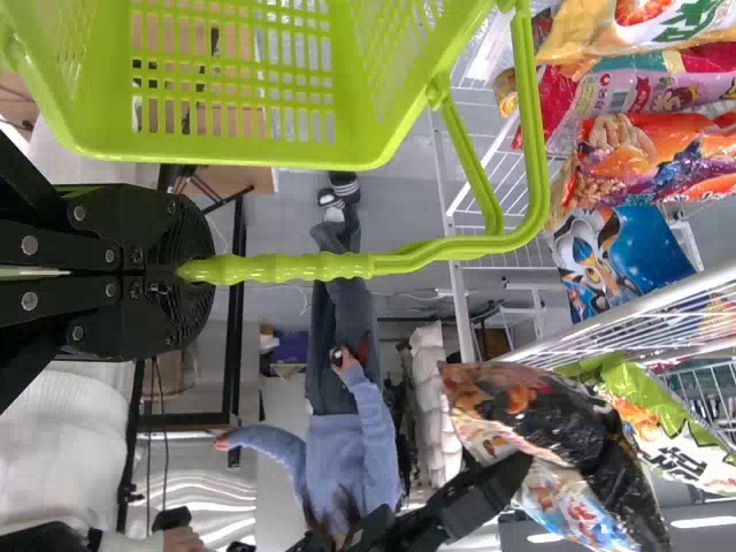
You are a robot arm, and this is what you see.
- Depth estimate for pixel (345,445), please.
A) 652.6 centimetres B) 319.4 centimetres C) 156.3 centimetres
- C
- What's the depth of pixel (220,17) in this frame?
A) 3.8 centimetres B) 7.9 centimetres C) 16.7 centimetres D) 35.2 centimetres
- D
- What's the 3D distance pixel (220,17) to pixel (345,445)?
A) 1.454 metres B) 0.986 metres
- A
